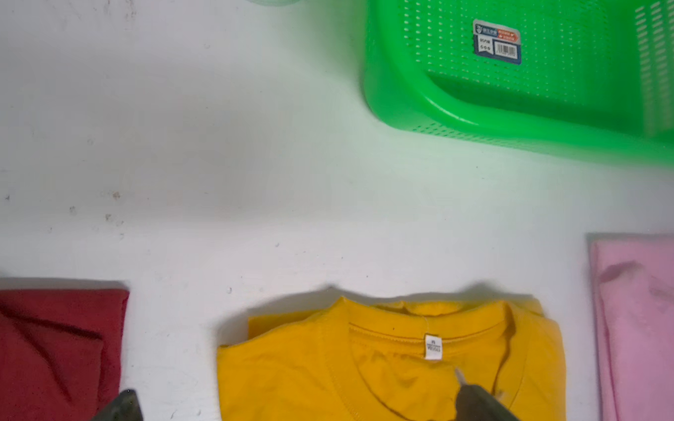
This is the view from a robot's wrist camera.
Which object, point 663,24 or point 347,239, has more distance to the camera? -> point 663,24
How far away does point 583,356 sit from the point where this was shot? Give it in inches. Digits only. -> 13.2
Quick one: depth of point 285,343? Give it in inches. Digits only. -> 8.7
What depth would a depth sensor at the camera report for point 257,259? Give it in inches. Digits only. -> 9.4
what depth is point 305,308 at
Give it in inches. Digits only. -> 9.8
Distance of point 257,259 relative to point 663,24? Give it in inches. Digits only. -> 18.3
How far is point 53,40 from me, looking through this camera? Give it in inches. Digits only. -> 8.3
